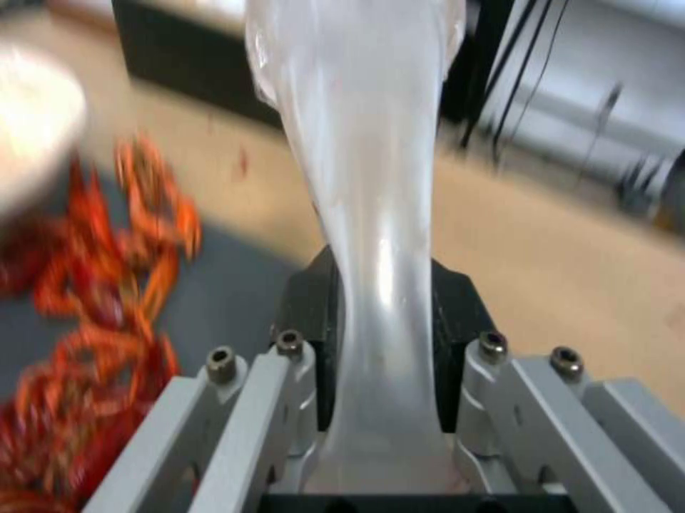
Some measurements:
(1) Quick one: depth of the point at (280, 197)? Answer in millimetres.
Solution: About 330 millimetres.
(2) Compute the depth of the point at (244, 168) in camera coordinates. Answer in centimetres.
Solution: About 34.6 centimetres.
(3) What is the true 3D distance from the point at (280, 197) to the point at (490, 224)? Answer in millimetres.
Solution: About 221 millimetres.
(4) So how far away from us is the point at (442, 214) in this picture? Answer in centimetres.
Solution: About 36.1 centimetres.
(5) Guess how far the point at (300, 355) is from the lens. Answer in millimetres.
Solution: About 84 millimetres.
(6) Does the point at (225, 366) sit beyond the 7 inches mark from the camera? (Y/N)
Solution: N.
